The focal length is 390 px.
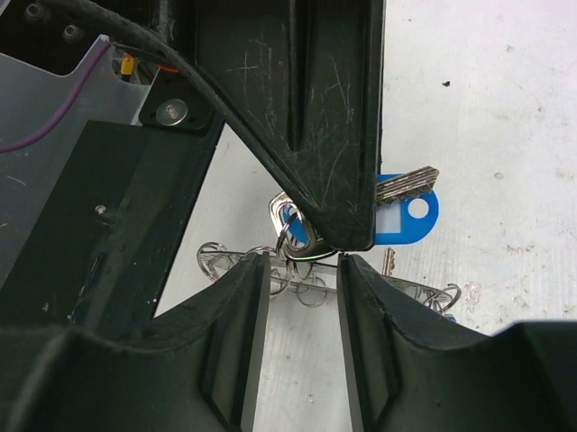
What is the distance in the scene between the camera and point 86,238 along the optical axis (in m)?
0.335

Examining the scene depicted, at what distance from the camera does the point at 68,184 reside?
0.361 m

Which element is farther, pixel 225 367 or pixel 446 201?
pixel 446 201

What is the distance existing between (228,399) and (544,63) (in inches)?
15.38

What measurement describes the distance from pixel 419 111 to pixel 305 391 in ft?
0.808

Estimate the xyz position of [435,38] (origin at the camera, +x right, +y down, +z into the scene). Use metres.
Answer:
(0.141, -0.171, 0.367)

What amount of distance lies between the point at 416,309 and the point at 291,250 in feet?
0.161

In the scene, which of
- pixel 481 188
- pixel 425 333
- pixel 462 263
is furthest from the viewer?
pixel 481 188

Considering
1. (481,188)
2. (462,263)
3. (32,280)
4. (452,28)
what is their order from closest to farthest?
(462,263) → (481,188) → (32,280) → (452,28)

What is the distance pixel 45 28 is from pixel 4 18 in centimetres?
1.4

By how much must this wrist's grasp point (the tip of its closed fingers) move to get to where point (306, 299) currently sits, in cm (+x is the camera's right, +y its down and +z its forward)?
(0.8, 4.3, 13.7)

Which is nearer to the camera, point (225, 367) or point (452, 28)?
point (225, 367)

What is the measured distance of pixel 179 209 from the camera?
13.14 inches

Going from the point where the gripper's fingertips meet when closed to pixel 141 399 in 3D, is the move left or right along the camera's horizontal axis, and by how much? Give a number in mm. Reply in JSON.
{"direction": "left", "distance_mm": 24}

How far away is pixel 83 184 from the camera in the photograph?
358mm

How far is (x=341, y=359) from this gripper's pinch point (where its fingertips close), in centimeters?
14.6

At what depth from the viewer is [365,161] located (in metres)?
0.111

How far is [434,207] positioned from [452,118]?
24.6cm

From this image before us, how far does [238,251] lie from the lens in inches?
12.26

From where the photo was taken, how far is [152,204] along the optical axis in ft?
1.112

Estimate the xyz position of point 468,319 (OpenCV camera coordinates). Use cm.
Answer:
(12.5, 7.1, 26.3)

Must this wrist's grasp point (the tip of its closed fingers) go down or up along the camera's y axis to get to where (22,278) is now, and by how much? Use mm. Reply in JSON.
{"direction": "down", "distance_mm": 33}

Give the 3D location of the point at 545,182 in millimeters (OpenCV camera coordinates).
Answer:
(201, -26, 293)

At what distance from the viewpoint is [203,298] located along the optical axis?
0.323 ft

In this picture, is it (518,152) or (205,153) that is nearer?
(518,152)

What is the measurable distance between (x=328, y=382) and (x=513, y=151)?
0.232m

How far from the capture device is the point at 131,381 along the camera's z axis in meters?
0.048
